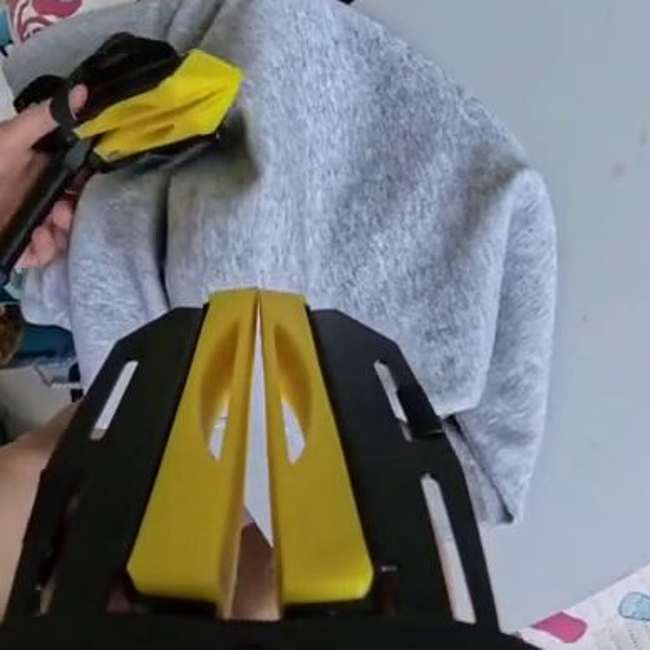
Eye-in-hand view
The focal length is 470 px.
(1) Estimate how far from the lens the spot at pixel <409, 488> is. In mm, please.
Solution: Roughly 74 millimetres
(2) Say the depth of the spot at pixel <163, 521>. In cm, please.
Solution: Roughly 6 centimetres
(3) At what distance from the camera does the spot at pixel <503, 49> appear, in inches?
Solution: Roughly 11 inches
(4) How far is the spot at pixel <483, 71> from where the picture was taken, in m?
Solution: Roughly 0.28 metres
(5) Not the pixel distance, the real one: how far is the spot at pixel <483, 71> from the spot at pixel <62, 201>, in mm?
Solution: Roughly 288 millimetres
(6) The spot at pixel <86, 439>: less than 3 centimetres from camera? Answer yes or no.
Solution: No
